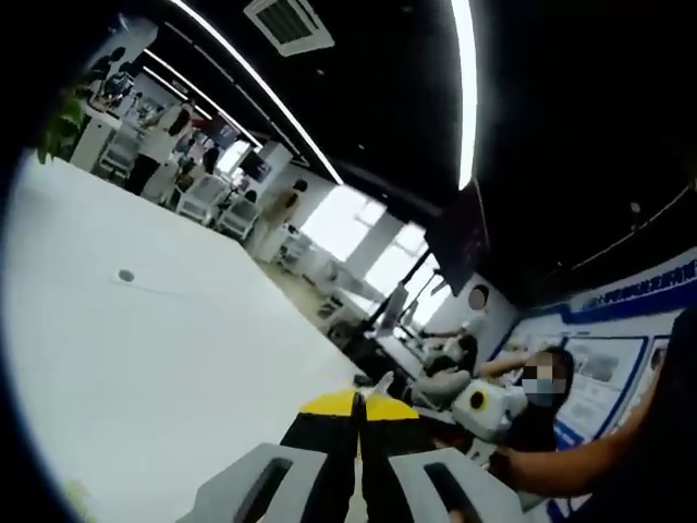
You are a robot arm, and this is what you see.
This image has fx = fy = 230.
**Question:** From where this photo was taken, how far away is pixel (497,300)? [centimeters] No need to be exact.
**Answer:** 382 cm

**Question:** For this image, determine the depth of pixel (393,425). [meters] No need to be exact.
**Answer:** 0.07 m

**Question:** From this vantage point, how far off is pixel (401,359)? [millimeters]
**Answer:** 891 mm

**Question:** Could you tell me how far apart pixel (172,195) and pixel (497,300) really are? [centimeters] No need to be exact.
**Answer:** 530 cm

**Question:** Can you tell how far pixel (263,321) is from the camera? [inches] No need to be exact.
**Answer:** 24 in

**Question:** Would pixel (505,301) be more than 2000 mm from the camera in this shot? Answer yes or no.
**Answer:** yes

